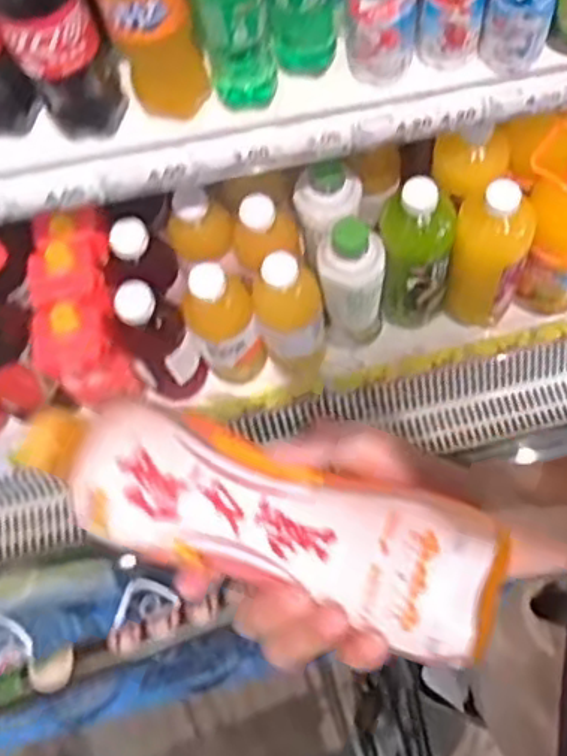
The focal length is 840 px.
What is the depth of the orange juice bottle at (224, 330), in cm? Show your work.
Edges: (205, 262), (239, 384)
Physical size ≈ 15.2 cm
Size in pixels = sqrt((239 - 205)^2 + (384 - 262)^2) = 127 px
Distance = focal length * physical size / size in pixels = 840 * 15.2 / 127 = 100.5 cm
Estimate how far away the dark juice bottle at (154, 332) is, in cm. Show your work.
Edges: (122, 282), (194, 396)
Physical size ≈ 15.8 cm
Size in pixels = sqrt((194 - 122)^2 + (396 - 282)^2) = 135 px
Distance = focal length * physical size / size in pixels = 840 * 15.8 / 135 = 98.3 cm
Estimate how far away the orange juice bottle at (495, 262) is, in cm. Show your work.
Edges: (504, 177), (482, 328)
Physical size ≈ 18.7 cm
Size in pixels = sqrt((504 - 482)^2 + (328 - 177)^2) = 153 px
Distance = focal length * physical size / size in pixels = 840 * 18.7 / 153 = 102.7 cm
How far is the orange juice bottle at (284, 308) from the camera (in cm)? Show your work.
Edges: (276, 250), (305, 379)
Physical size ≈ 15.8 cm
Size in pixels = sqrt((305 - 276)^2 + (379 - 250)^2) = 132 px
Distance = focal length * physical size / size in pixels = 840 * 15.8 / 132 = 100.5 cm
